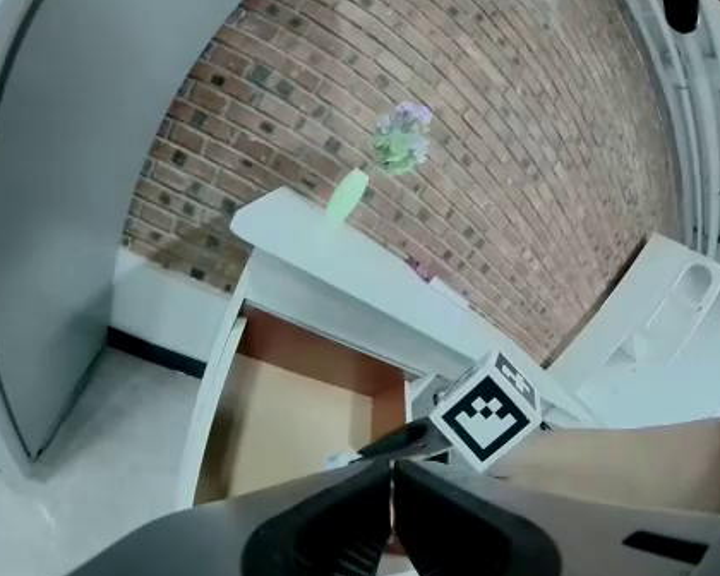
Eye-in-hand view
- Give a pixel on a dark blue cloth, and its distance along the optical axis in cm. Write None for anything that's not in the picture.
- None
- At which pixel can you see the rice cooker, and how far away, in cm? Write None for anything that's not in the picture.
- None
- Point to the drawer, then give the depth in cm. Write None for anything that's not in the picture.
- (288, 415), 38.2cm
